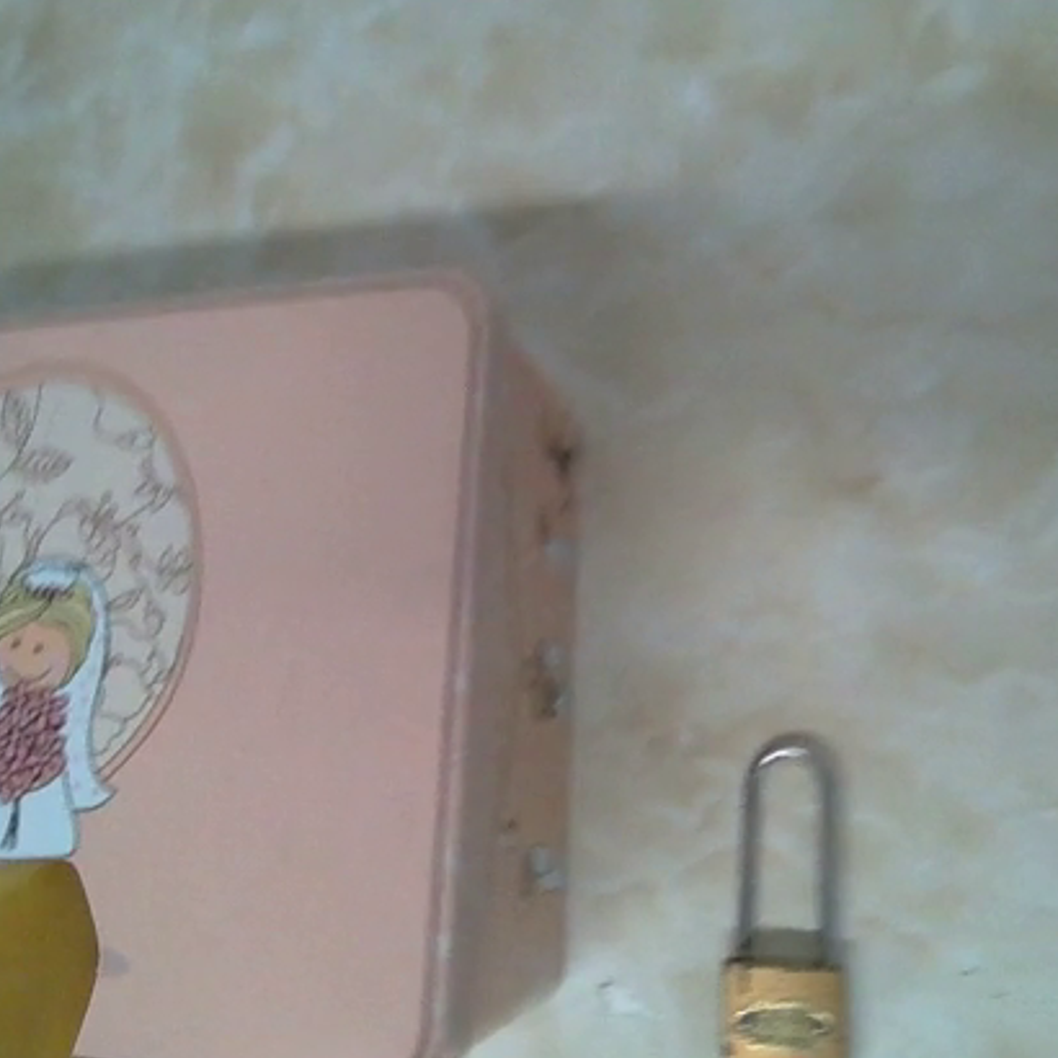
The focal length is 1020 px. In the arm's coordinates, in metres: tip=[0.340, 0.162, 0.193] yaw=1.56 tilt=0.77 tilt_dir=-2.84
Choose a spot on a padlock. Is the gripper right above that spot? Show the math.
Padlock: at (785, 1002)
Where the gripper would land: (789, 847)
Error right in the picture ≈ -0.002 m
Error up in the picture ≈ -0.036 m
Picture right, in the arm's axes = (cos(yaw), sin(yaw)) = (cos(1.56), sin(1.56)) = (0.011, 1.000)
Picture up, in the arm's axes = (-sin(yaw), cos(yaw)) = (-1.000, 0.011)
Move = error right · picture right + error up · picture up = -0.002 · (0.011, 1.000) + (-0.036) · (-1.000, 0.011) = (0.036, -0.002) m
Goal = tip + move = (0.340, 0.162) + (0.036, -0.002) = (0.376, 0.160) m
Length of the move = √(0.036² + (-0.002)²) = 0.036 m
Lined up (within 0.02 m)? 0.036 ≥ 0.02, so no
